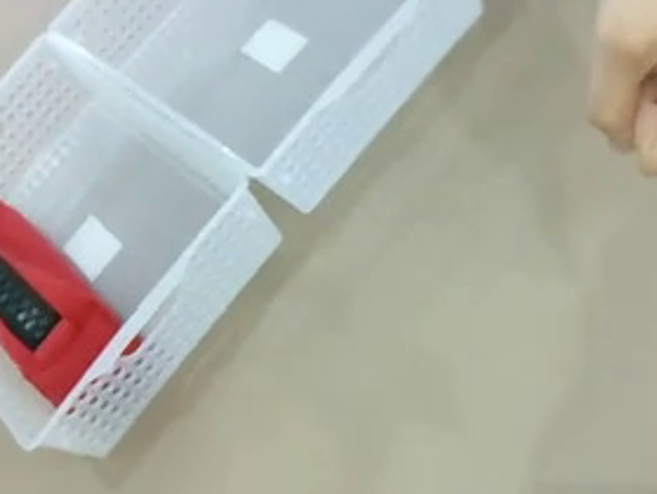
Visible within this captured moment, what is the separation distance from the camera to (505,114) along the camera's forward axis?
0.537 meters

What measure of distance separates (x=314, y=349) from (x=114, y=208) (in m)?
0.219

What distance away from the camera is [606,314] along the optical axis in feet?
1.487

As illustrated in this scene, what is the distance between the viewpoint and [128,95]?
1.975ft

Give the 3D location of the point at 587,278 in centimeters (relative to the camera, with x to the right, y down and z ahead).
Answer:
(14.6, 1.7, 46.7)

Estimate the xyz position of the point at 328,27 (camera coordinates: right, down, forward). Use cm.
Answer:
(0.0, -16.7, 63.5)

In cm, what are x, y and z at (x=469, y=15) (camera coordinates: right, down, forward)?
(9.7, -16.1, 57.2)

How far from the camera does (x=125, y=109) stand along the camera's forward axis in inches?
25.48

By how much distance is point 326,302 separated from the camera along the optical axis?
531 mm

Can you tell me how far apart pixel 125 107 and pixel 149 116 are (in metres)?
0.047

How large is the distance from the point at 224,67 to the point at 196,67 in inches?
1.11

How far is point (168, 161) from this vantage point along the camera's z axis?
0.640 meters

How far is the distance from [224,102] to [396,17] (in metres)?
0.181

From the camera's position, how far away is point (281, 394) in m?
0.516

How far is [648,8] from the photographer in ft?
1.007

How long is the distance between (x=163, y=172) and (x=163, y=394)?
0.175 metres

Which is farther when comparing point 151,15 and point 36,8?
point 36,8

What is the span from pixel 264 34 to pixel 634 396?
0.399m

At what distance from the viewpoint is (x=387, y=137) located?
1.860 feet
